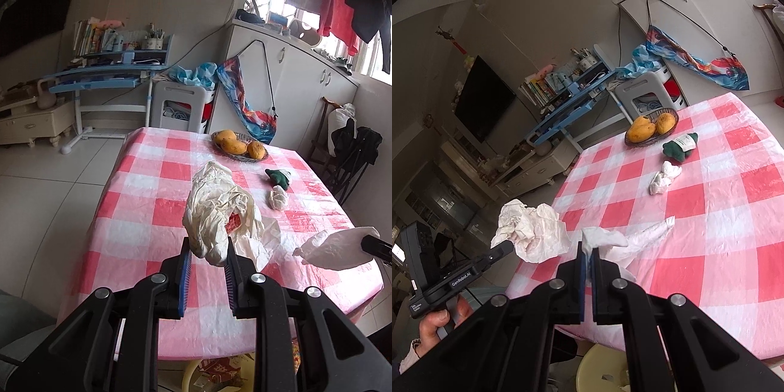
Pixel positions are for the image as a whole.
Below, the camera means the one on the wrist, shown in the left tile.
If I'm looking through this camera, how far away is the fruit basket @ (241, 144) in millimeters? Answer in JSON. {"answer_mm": 410}
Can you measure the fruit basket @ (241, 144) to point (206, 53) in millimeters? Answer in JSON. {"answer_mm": 1120}
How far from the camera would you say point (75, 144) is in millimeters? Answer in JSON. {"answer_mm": 1145}
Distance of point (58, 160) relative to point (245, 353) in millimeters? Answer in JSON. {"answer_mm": 1345}
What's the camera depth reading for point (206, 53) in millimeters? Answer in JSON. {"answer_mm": 1054}
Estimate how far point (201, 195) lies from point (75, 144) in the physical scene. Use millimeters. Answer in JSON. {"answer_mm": 1426}
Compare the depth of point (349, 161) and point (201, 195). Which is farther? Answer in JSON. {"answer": "point (349, 161)"}
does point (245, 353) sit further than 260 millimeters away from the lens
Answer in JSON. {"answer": false}
